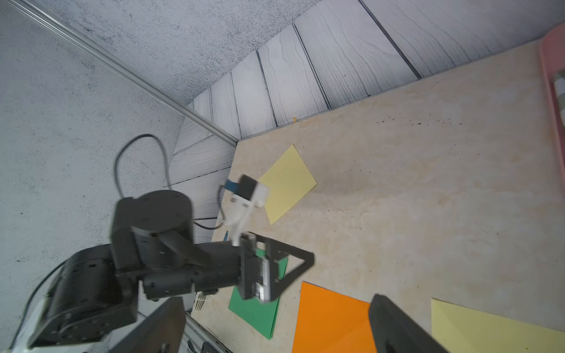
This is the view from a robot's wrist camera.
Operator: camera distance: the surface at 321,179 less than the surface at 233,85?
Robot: Yes
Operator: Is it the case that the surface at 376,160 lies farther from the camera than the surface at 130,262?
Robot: Yes
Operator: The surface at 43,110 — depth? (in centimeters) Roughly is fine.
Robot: 53cm
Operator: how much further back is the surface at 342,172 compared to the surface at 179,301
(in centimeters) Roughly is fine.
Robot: 42cm
